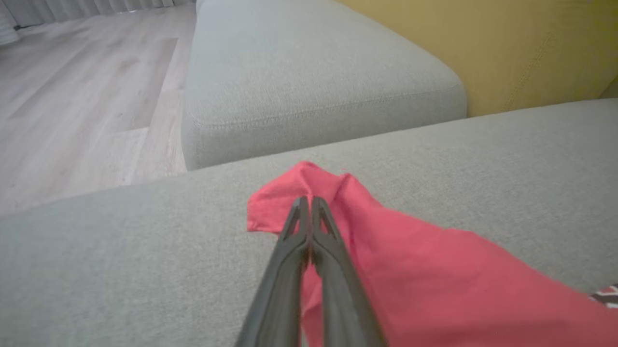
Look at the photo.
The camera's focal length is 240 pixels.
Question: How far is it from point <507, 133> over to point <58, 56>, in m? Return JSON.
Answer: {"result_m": 2.59}

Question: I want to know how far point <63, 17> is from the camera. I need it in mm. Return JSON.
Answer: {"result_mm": 2380}

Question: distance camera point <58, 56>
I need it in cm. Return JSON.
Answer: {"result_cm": 159}

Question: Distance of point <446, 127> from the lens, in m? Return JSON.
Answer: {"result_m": 0.29}

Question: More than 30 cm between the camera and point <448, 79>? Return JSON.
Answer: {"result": true}

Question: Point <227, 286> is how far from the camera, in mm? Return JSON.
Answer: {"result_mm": 152}

